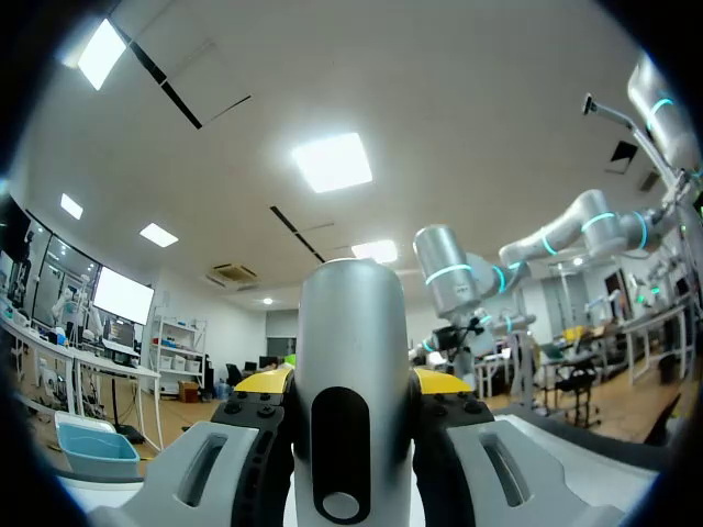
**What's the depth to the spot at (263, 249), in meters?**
Estimated at 3.30 m.

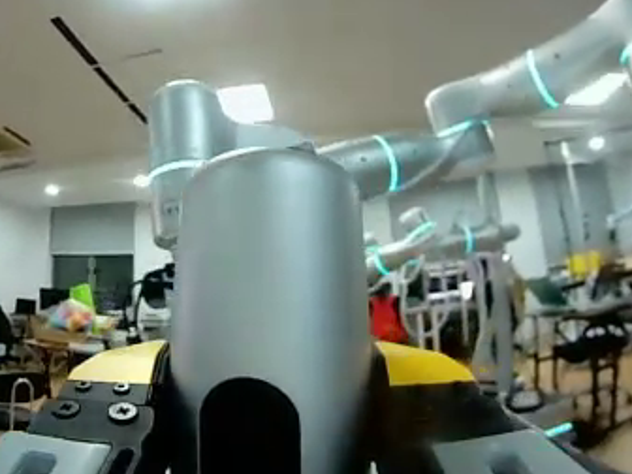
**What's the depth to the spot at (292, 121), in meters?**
Estimated at 3.64 m.

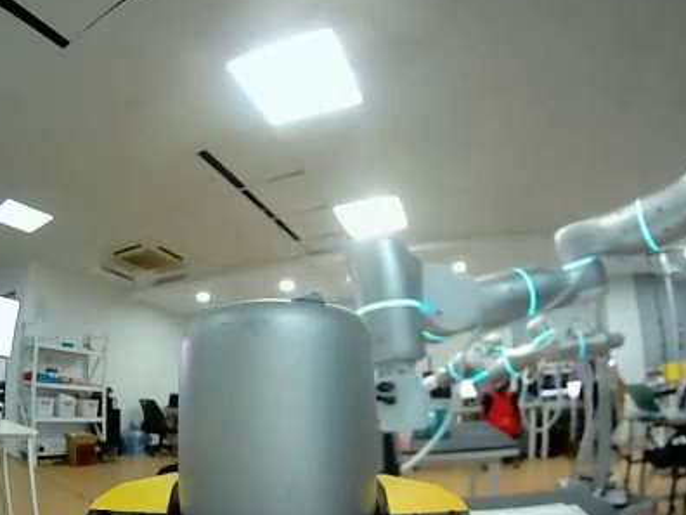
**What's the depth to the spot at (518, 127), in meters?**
Estimated at 2.29 m.

